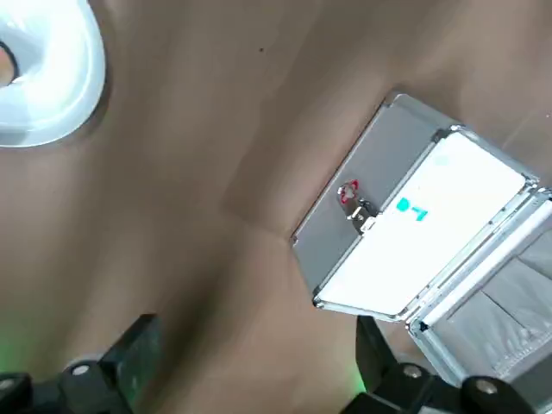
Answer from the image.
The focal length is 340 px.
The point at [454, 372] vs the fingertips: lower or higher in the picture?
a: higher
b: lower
b
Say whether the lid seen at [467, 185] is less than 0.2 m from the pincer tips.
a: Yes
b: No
b
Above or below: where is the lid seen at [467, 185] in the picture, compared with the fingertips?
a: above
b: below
a
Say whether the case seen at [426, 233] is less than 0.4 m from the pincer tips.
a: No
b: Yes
b
